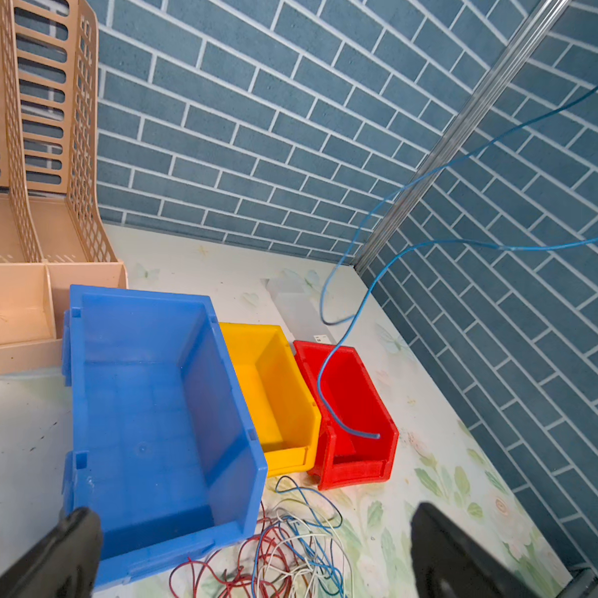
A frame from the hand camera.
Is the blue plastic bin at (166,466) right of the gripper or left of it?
left

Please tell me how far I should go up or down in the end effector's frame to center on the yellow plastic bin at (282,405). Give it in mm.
down: 215 mm

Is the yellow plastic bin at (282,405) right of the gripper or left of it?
right

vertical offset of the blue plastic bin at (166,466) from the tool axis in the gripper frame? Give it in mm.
down: 174 mm

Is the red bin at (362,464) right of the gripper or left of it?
right

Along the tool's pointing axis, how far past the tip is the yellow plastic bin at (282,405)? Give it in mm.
295 mm

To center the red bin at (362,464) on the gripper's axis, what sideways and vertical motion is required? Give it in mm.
right: 139 mm, down: 260 mm

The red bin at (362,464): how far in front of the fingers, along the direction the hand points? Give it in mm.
243 mm

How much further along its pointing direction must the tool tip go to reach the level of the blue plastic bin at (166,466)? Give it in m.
0.166 m

